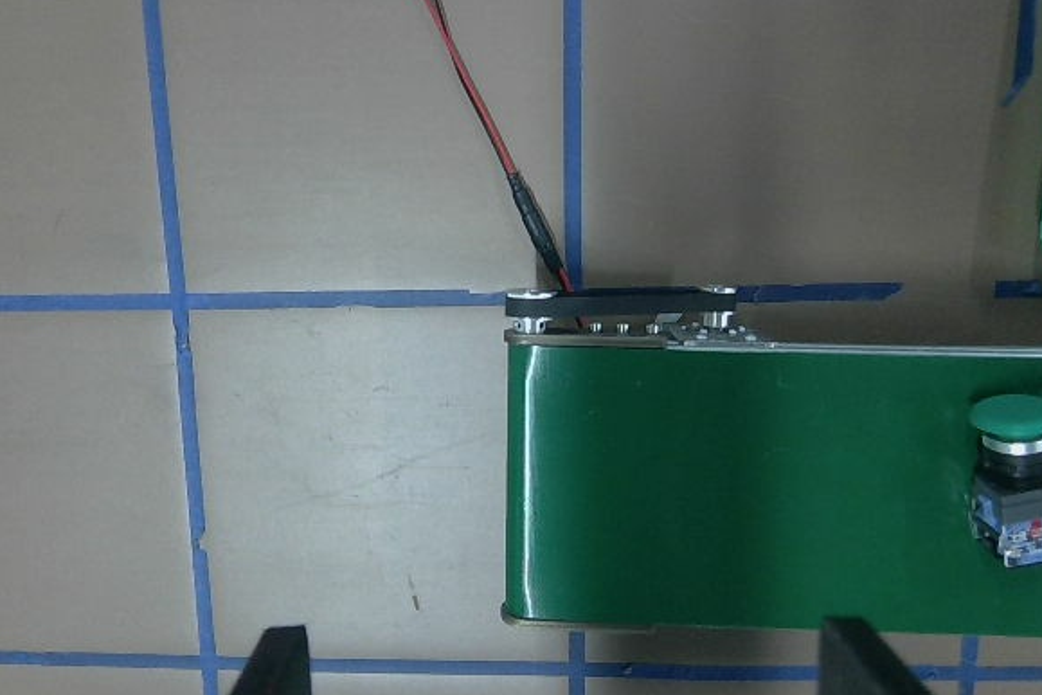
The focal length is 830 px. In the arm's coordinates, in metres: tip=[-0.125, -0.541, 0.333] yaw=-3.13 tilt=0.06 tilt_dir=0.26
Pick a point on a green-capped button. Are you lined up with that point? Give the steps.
Green-capped button: at (1010, 416)
Going straight down, the gripper lands at: (551, 385)
Offset right in the image: about 0.227 m
Offset up in the image: about -0.018 m
Image right, in the arm's axes = (cos(yaw), sin(yaw)) = (cos(-3.13), sin(-3.13)) = (-1.000, -0.012)
Image up, in the arm's axes = (-sin(yaw), cos(yaw)) = (0.012, -1.000)
Move = offset right * image right + offset up * image up = 0.227 * (-1.000, -0.012) + (-0.018) * (0.012, -1.000) = (-0.227, 0.015) m
Target = tip + move = (-0.125, -0.541) + (-0.227, 0.015) = (-0.352, -0.526) m
Distance to move = sqrt((-0.227)^2 + 0.015^2) = 0.227 m
Lined up (within 0.02 m)? 0.227 >= 0.02, so no
